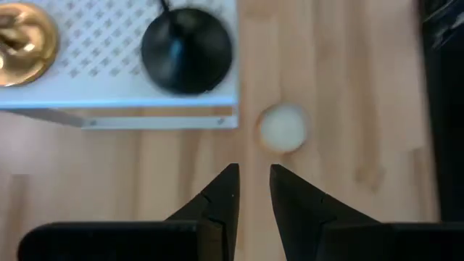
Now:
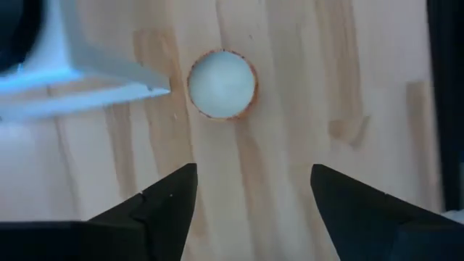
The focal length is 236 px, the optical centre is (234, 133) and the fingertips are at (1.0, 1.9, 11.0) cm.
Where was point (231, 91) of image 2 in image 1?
[288, 134]
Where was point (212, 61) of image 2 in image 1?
[277, 111]
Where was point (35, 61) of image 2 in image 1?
[215, 90]
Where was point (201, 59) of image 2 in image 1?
[271, 109]
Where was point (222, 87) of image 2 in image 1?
[282, 130]
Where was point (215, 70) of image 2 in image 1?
[279, 118]
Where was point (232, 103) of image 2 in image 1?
[288, 142]
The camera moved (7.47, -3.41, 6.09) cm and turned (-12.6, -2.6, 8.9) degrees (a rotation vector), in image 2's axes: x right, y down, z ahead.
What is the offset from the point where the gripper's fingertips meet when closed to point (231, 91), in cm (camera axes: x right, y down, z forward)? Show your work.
Same point in image 1: (288, 134)
Lens distortion: small
Corrected for the turn = (288, 134) rotated by (12.6, 2.6, -8.9) degrees = (296, 72)
Parallax in x = 296 - 231 = 65 px
Pixels from centre = 296 - 234 = 62 px
Depth = (focal length * move right - pixels from centre * move ahead) / parallax = (236 * 7.47 - 62 * 6.09) / 65 = (1762.92 - 377.58) / 65 = 1385.34 / 65 = 21.3 cm
Right of the camera = (x - centre x) * depth / focal length = (231 - 234) * 21.3 / 236 = -0.3 cm
Down from the camera = (y - centre y) * depth / focal length = (91 - 133) * 21.3 / 236 = -3.8 cm
From the fingertips = (right, down, depth) - fingertips = (-0.3, -3.8, 21.3) - (1.0, 1.9, 11.0) = (-1.3, -5.7, 10.3) cm
Is that point where the fingertips would close? no
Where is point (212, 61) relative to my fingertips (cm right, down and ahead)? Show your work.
Same point in image 1: (277, 111)
Lens distortion: small
Corrected for the turn = (277, 111) rotated by (12.6, 2.6, -8.9) degrees = (282, 49)
Parallax in x = 282 - 212 = 70 px
Pixels from centre = 282 - 234 = 48 px
Depth = (focal length * move right - pixels from centre * move ahead) / parallax = (236 * 7.47 - 48 * 6.09) / 70 = (1762.92 - 292.32) / 70 = 1470.6 / 70 = 21.0 cm
Right of the camera = (x - centre x) * depth / focal length = (212 - 234) * 21.0 / 236 = -2.0 cm
Down from the camera = (y - centre y) * depth / focal length = (61 - 133) * 21.0 / 236 = -6.4 cm
From the fingertips = (right, down, depth) - fingertips = (-2.0, -6.4, 21.0) - (1.0, 1.9, 11.0) = (-3.0, -8.3, 10.0) cm
Is that point where the fingertips would close? no
